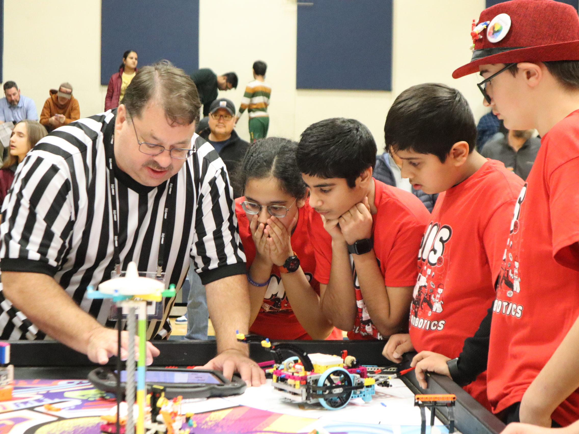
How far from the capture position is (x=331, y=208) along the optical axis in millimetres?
1768

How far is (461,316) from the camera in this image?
5.02 feet

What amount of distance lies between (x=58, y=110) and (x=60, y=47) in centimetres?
97

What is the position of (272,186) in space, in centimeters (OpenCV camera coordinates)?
(-6, -10, 193)

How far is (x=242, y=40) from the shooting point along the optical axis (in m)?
7.99

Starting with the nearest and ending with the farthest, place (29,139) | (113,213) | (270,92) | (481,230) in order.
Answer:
(481,230), (113,213), (29,139), (270,92)

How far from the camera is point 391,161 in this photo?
14.1ft

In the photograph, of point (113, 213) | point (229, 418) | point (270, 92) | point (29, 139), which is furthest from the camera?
point (270, 92)

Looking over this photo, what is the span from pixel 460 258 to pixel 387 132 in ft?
1.34

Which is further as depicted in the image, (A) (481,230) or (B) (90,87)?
(B) (90,87)

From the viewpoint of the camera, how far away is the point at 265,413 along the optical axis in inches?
49.4

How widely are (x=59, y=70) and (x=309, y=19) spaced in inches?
137

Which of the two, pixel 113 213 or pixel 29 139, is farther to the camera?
pixel 29 139

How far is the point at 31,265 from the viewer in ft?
5.47

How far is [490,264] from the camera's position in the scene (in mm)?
1468

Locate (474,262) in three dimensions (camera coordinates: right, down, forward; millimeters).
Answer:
(471, 117, 1505)

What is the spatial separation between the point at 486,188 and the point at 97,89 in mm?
7463

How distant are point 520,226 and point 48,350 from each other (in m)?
1.24

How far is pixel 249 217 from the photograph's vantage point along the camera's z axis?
2084 millimetres

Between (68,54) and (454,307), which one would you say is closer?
(454,307)

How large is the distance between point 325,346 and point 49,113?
7045mm

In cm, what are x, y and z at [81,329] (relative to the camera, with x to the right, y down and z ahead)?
(-54, 29, 154)

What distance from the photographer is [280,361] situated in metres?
1.49
